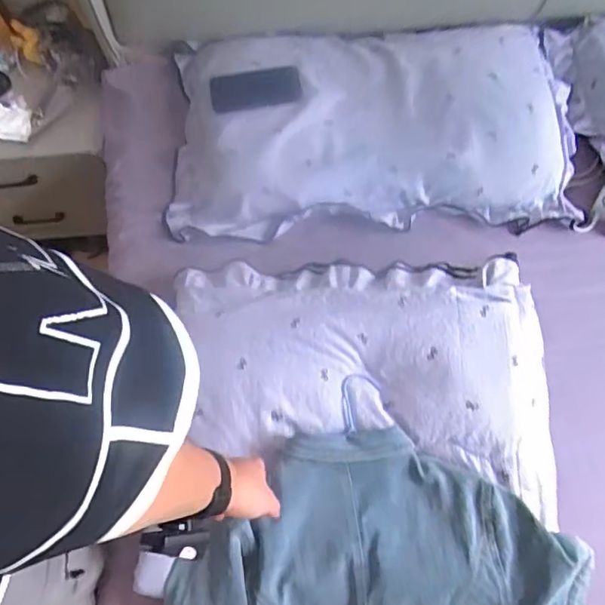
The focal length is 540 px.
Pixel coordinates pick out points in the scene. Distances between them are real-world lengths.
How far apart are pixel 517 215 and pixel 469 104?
0.705 ft

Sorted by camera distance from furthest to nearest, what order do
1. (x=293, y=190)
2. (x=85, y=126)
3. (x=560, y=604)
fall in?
(x=85, y=126)
(x=293, y=190)
(x=560, y=604)

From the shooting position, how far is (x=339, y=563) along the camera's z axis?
0.69 m

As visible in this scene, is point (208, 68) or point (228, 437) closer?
point (228, 437)

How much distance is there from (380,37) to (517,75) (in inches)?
10.41

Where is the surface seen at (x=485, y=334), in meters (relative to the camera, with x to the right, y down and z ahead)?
(0.263, 0.046, 0.773)

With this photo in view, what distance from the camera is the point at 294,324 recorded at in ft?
2.57

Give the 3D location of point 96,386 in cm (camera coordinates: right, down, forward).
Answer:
(-11.2, 4.6, 29.2)

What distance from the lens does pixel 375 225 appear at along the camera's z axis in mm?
975

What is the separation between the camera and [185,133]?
102.8 cm

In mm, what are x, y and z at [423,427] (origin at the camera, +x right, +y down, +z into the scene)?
(168, 173, 746)

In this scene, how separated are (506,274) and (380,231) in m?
0.25

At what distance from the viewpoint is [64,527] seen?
286mm

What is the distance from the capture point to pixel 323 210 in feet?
3.15

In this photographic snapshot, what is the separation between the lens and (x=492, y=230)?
0.98m

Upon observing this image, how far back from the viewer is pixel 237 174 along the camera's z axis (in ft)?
3.15

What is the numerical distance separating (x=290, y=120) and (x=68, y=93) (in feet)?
1.67

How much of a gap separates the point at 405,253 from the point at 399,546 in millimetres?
504

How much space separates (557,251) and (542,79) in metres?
0.33

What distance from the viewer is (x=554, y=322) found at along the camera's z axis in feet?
3.16

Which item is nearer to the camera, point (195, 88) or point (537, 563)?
point (537, 563)

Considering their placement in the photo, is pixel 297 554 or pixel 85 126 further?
pixel 85 126

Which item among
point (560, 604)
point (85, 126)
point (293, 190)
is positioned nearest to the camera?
point (560, 604)
